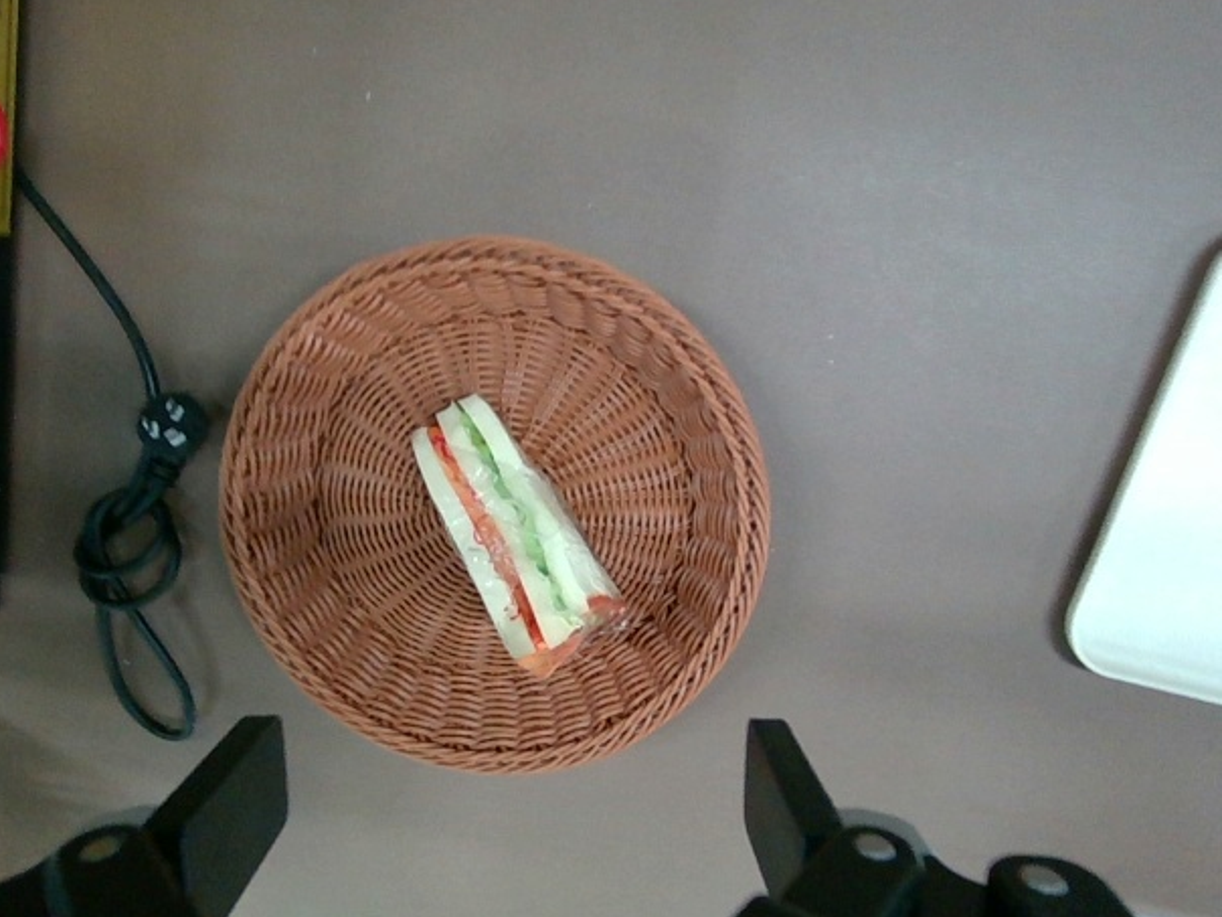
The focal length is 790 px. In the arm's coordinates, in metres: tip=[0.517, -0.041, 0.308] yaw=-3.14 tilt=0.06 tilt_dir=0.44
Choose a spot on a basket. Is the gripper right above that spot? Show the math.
Basket: at (603, 381)
Where the gripper would land: (584, 474)
Offset right in the picture ≈ 0.011 m
Offset up in the picture ≈ 0.051 m
Picture right, in the arm's axes = (cos(yaw), sin(yaw)) = (cos(-3.14), sin(-3.14)) = (-1.000, -0.002)
Picture up, in the arm's axes = (-sin(yaw), cos(yaw)) = (0.002, -1.000)
Move = offset right × picture right + offset up × picture up = 0.011 × (-1.000, -0.002) + 0.051 × (0.002, -1.000) = (-0.011, -0.051) m
Goal = tip + move = (0.517, -0.041) + (-0.011, -0.051) = (0.506, -0.092) m
Distance to move = √((-0.011)² + (-0.051)²) = 0.052 m
Lined up (within 0.02 m)? 0.052 ≥ 0.02, so no
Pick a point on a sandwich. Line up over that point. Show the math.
Sandwich: at (545, 590)
Where the gripper would land: (584, 474)
Offset right in the picture ≈ -0.014 m
Offset up in the picture ≈ -0.036 m
Picture right, in the arm's axes = (cos(yaw), sin(yaw)) = (cos(-3.14), sin(-3.14)) = (-1.000, -0.002)
Picture up, in the arm's axes = (-sin(yaw), cos(yaw)) = (0.002, -1.000)
Move = offset right × picture right + offset up × picture up = -0.014 × (-1.000, -0.002) + (-0.036) × (0.002, -1.000) = (0.014, 0.036) m
Goal = tip + move = (0.517, -0.041) + (0.014, 0.036) = (0.531, -0.005) m
Distance to move = √(0.014² + 0.036²) = 0.039 m
Lined up before moving (within 0.02 m)? 0.039 ≥ 0.02, so no
